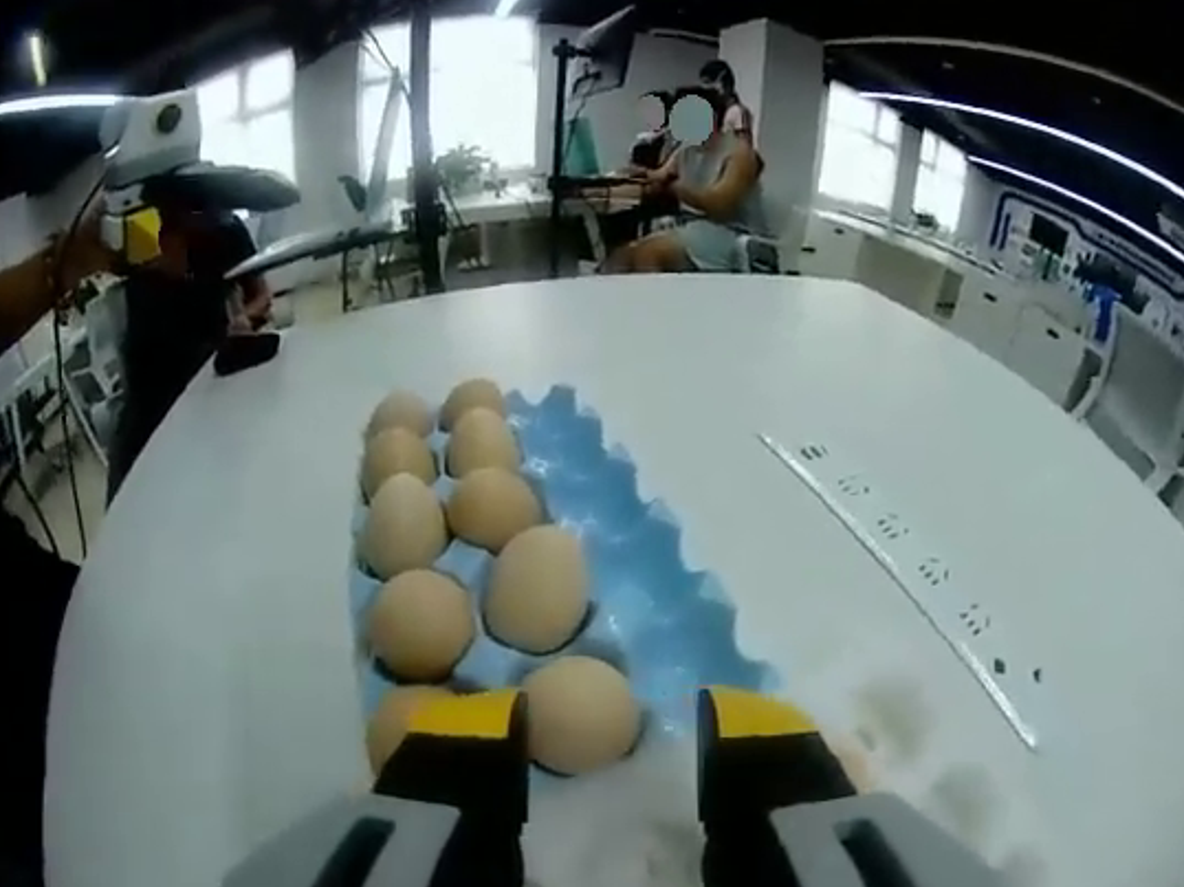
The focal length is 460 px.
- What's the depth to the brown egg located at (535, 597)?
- Around 15.9 cm
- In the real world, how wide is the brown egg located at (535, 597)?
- Around 3.7 cm
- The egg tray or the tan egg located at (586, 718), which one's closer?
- The tan egg
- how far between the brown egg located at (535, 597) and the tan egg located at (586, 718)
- Around 4.9 cm
